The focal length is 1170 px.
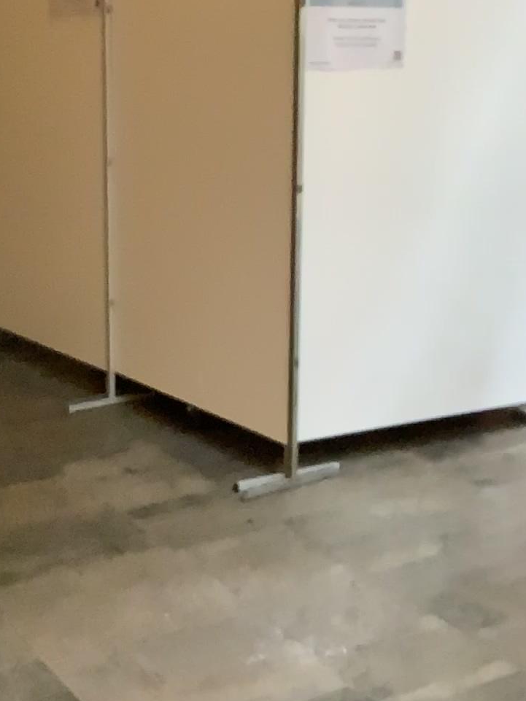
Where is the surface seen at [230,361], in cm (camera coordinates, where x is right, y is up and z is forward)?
(-12, -4, 431)

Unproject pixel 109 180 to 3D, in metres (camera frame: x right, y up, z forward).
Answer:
(-0.63, 0.70, 4.81)

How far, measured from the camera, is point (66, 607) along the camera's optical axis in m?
3.20

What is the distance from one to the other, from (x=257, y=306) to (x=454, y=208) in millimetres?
826

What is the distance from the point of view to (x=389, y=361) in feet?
14.2

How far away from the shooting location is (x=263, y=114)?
13.0 ft

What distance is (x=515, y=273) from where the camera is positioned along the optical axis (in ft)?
14.8

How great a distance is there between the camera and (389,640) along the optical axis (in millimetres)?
3088

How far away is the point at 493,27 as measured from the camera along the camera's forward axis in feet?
13.8

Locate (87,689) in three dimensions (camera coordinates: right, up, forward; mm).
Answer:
(-415, -801, 2809)

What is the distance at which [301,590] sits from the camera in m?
3.35

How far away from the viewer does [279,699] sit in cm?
280

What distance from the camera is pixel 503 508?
394cm
